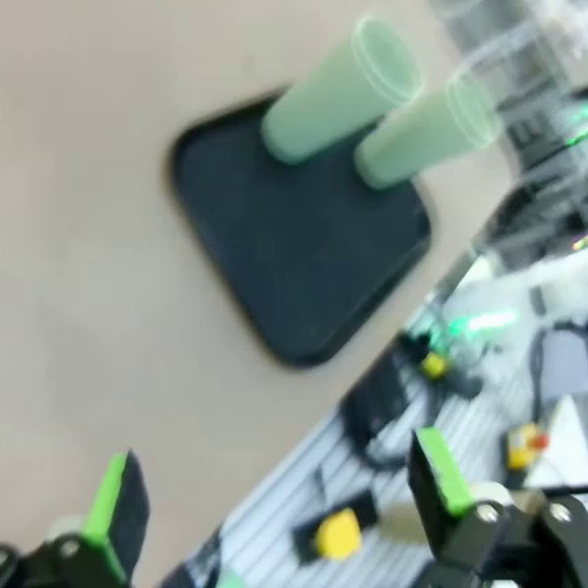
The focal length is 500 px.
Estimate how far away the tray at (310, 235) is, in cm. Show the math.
Physical span ≈ 26.1 cm
Opposite edges: (239, 107), (370, 315)
Span in pixels = √((370 − 239)² + (315 − 107)²) = 246 px
Distance = focal length × physical span ÷ span in pixels = 500 × 26.1 ÷ 246 = 53.0 cm
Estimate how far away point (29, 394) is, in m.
0.33
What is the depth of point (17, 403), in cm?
32.5
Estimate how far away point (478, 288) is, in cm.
90.4
